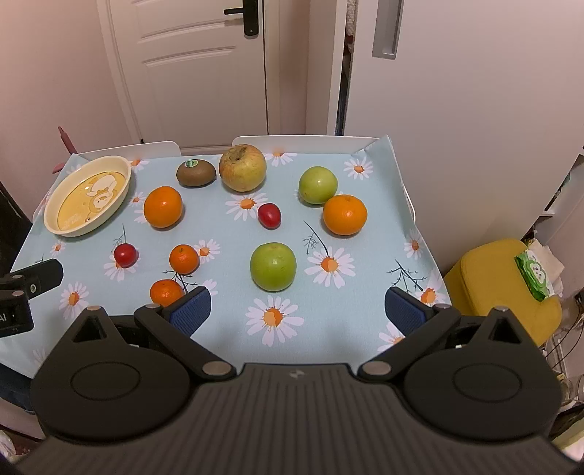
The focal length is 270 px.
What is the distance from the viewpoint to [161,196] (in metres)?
0.346

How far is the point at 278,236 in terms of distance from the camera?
0.365 metres

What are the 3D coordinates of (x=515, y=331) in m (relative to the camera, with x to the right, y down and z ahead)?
(0.072, 0.035, 0.062)

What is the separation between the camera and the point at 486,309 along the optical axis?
61.9 cm

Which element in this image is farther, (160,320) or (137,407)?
(160,320)

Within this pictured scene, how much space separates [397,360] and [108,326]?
84 mm

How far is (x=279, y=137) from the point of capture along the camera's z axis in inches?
18.01

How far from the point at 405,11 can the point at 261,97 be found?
3.311 ft

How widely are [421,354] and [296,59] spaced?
129.5 centimetres

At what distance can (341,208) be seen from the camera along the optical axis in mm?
344

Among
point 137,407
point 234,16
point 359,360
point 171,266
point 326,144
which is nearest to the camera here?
point 137,407

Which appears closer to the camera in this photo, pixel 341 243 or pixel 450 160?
pixel 341 243

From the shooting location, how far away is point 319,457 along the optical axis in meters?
0.033

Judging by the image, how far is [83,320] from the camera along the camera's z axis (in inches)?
2.62

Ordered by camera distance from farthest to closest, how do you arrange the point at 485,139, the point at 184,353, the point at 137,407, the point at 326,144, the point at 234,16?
the point at 234,16 > the point at 485,139 > the point at 326,144 > the point at 184,353 > the point at 137,407

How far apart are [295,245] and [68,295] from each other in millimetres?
347

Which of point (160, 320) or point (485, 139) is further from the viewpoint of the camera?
point (485, 139)

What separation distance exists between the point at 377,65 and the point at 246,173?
31.1cm

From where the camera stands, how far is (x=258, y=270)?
0.291m

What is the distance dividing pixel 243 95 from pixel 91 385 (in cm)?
137.9

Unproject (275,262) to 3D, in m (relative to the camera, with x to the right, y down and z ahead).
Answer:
(-0.021, 0.038, 0.288)

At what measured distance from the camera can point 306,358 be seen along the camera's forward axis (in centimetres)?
26.2

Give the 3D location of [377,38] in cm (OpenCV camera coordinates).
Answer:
(14.3, -32.5, 37.6)
